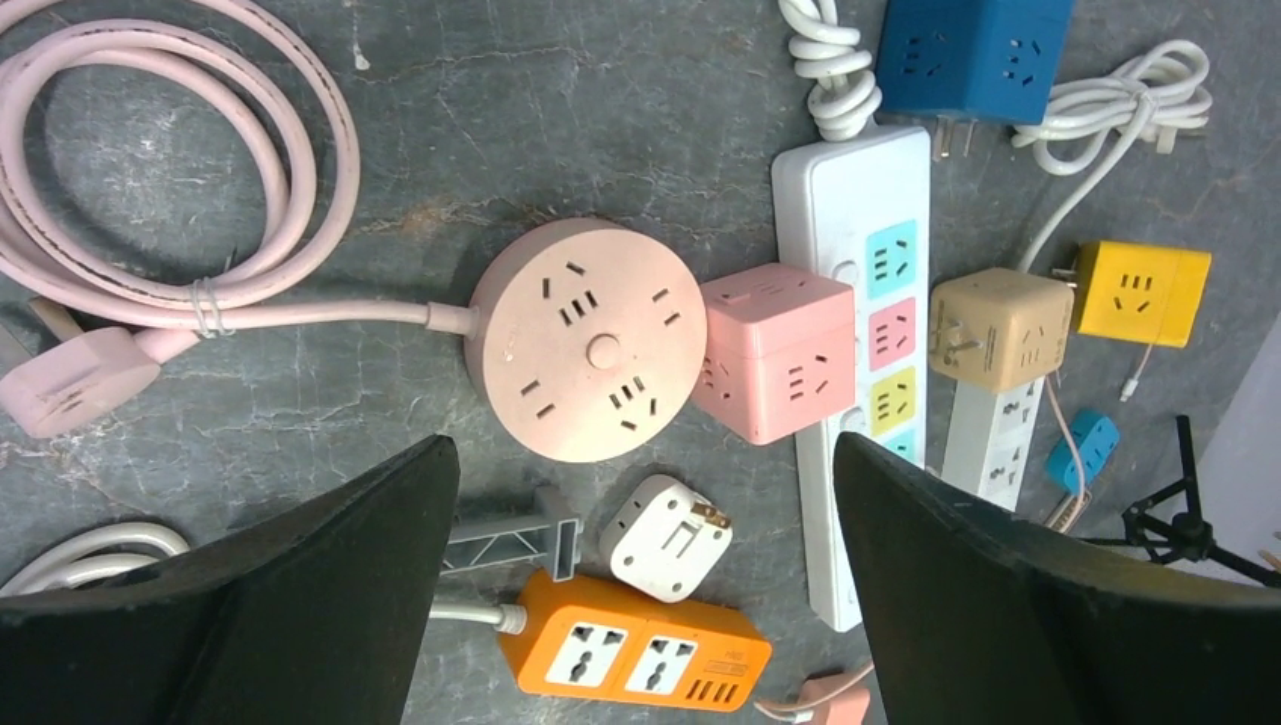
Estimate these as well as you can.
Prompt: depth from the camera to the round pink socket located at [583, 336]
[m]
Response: Approx. 0.262 metres

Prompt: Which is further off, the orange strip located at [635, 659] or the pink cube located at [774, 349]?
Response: The orange strip

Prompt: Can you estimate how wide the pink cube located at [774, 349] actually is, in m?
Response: Approx. 0.067 metres

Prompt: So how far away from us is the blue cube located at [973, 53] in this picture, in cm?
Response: Approx. 27.6 centimetres

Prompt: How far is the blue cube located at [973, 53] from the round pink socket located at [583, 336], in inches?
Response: Approx. 8.0 inches

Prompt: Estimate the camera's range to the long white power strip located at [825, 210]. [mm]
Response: Approx. 297 millimetres

